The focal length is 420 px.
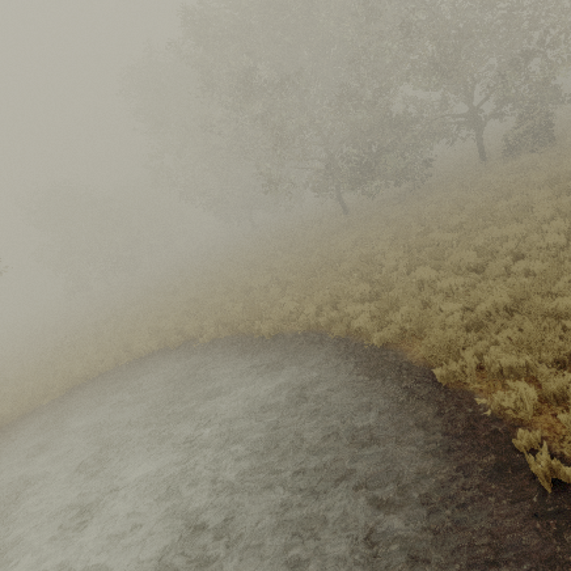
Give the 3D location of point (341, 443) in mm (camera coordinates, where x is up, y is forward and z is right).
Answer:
(-2585, 6992, 916)

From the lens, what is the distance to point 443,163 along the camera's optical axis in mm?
33027

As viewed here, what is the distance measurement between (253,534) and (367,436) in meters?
2.23

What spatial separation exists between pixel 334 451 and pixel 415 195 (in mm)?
18837

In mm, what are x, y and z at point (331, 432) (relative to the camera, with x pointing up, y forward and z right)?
(-2540, 7355, 805)

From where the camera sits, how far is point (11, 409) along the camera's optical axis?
16675 mm

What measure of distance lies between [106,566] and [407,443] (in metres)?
5.00

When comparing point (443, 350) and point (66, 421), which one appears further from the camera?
point (66, 421)

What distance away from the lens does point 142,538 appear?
6.90 meters

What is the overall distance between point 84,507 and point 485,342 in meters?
8.29

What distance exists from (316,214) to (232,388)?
1054 inches

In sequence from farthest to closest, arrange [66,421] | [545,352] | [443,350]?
[66,421] → [443,350] → [545,352]

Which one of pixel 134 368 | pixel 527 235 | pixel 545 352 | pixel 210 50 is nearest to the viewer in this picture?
pixel 545 352

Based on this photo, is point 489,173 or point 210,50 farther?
point 210,50

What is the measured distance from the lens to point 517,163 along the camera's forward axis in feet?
66.0

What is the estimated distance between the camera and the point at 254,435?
327 inches

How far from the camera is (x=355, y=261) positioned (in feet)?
53.7

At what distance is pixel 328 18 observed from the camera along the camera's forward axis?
68.8 feet

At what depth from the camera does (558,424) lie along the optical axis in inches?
215

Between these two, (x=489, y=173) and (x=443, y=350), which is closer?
(x=443, y=350)

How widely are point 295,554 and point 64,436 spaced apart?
949 centimetres

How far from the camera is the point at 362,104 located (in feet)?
76.2
